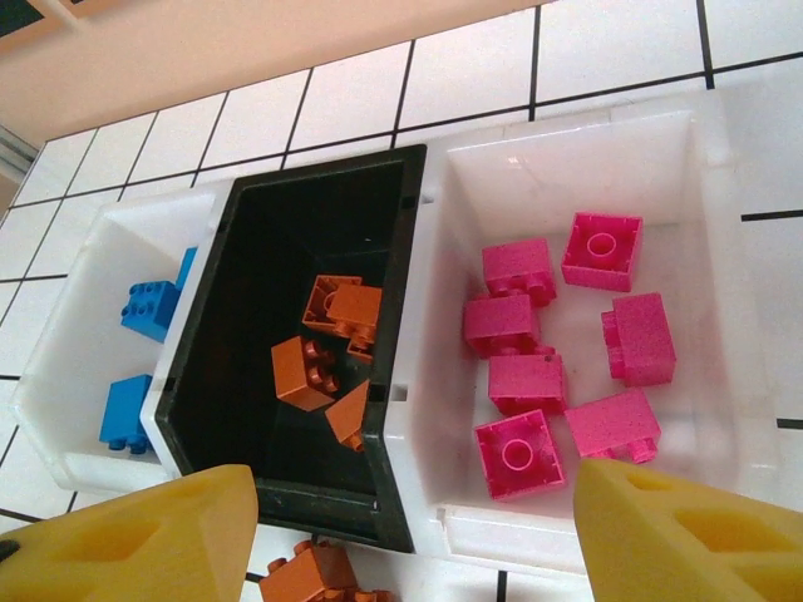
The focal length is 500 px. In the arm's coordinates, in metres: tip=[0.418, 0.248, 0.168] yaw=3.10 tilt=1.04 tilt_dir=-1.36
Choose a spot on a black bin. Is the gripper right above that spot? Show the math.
Black bin: pixel (251, 251)
Spot straight below the gripper: (529, 538)
Error right in the picture ≈ -0.133 m
Error up in the picture ≈ 0.154 m
Picture right, in the arm's axes = (cos(yaw), sin(yaw)) = (cos(3.10), sin(3.10)) = (-0.999, 0.042)
Picture up, in the arm's axes = (-sin(yaw), cos(yaw)) = (-0.042, -0.999)
Move = error right * picture right + error up * picture up = -0.133 * (-0.999, 0.042) + 0.154 * (-0.042, -0.999) = (0.126, -0.159) m
New position = tip + move = (0.418, 0.248) + (0.126, -0.159) = (0.544, 0.089) m
Distance to move = sqrt(0.126^2 + (-0.159)^2) = 0.203 m
Lined up (within 0.02 m)? 0.203 >= 0.02, so no
